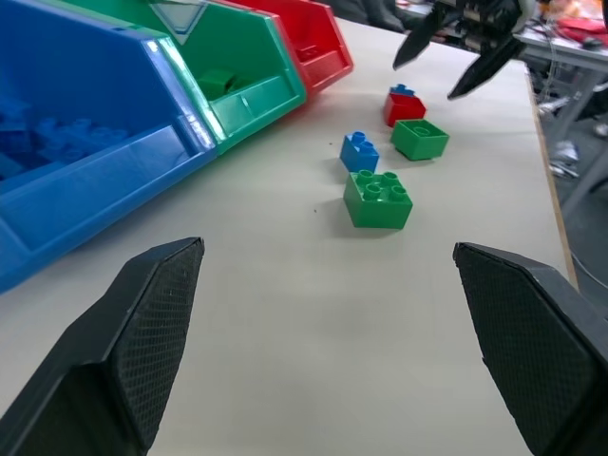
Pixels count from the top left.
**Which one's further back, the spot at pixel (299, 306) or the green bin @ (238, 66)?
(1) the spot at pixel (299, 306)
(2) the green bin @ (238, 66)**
(2)

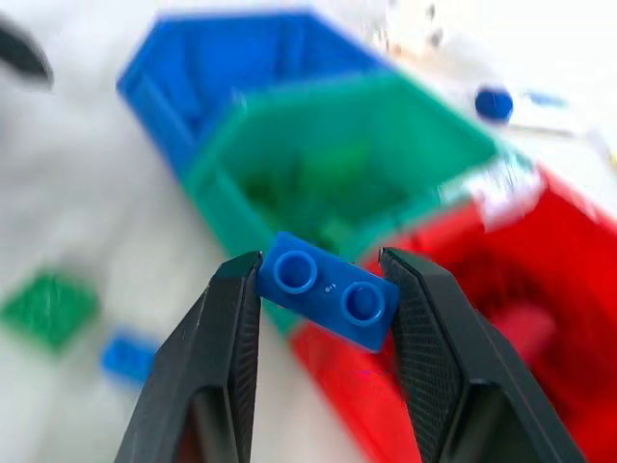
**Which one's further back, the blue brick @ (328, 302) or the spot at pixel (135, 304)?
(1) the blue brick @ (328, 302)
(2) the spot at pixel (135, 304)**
(2)

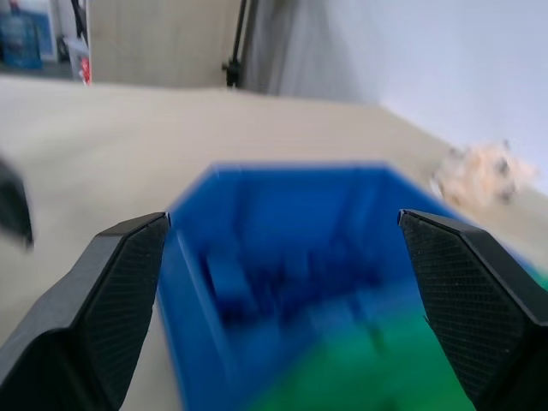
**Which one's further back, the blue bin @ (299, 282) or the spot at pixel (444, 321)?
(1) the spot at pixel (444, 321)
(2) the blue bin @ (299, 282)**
(2)

